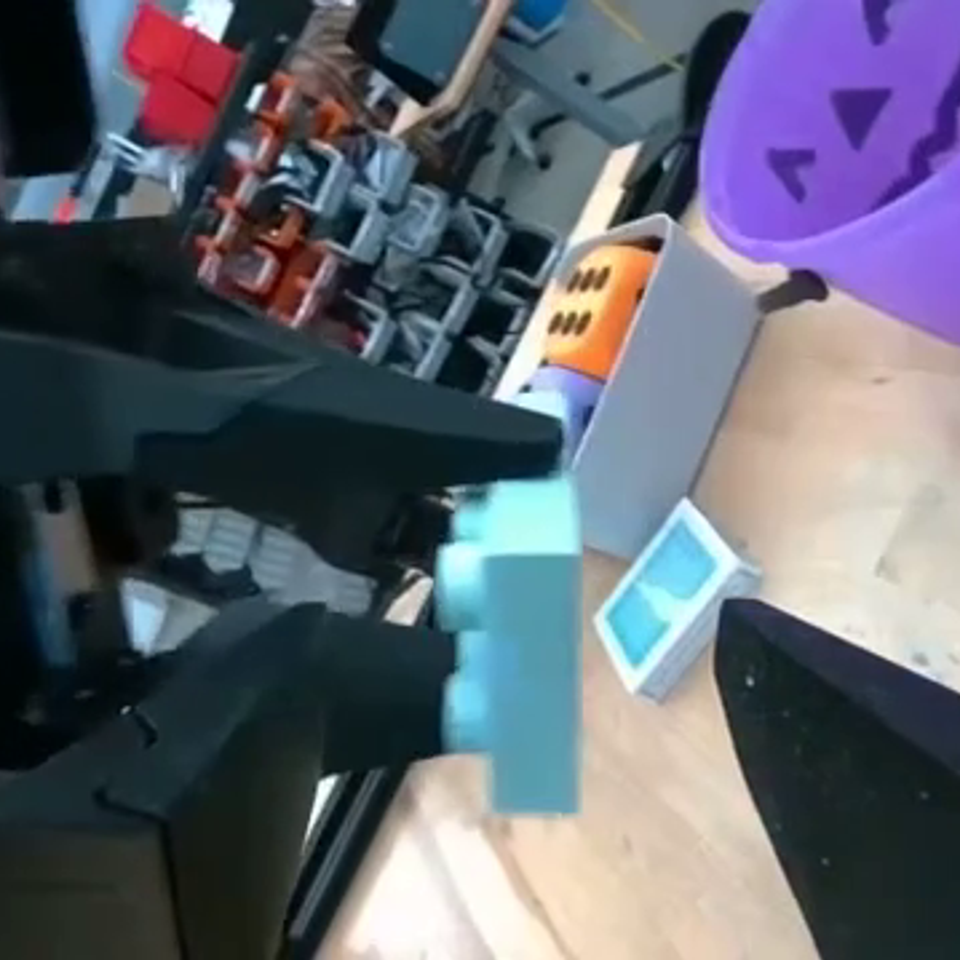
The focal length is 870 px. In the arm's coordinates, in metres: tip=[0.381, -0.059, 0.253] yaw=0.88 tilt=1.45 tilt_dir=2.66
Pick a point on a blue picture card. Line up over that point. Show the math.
Blue picture card: pixel (664, 600)
Going straight down, the gripper lands: right of the picture
Gap right in the picture ~ -0.146 m
Gap up in the picture ~ 0.266 m
Picture right, in the arm's axes = (cos(yaw), sin(yaw)) = (cos(0.88), sin(0.88)) = (0.637, 0.771)
Picture up, in the arm's axes = (-sin(yaw), cos(yaw)) = (-0.771, 0.637)
Move = gap right * picture right + gap up * picture up = -0.146 * (0.637, 0.771) + 0.266 * (-0.771, 0.637) = (-0.298, 0.057) m
Target = tip + move = (0.381, -0.059) + (-0.298, 0.057) = (0.083, -0.002) m
Distance to move = sqrt((-0.298)**2 + 0.057**2) = 0.303 m
Lined up before the move (within 0.02 m)? 0.303 >= 0.02, so no
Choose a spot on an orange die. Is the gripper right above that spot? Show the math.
Orange die: pixel (589, 303)
Going straight down, the gripper lands: right of the picture
Gap right in the picture ~ -0.069 m
Gap up in the picture ~ 0.419 m
Picture right, in the arm's axes = (cos(yaw), sin(yaw)) = (cos(0.88), sin(0.88)) = (0.637, 0.771)
Picture up, in the arm's axes = (-sin(yaw), cos(yaw)) = (-0.771, 0.637)
Move = gap right * picture right + gap up * picture up = -0.069 * (0.637, 0.771) + 0.419 * (-0.771, 0.637) = (-0.367, 0.214) m
Target = tip + move = (0.381, -0.059) + (-0.367, 0.214) = (0.014, 0.155) m
Distance to move = sqrt((-0.367)**2 + 0.214**2) = 0.425 m
Lined up (within 0.02 m)? 0.425 >= 0.02, so no
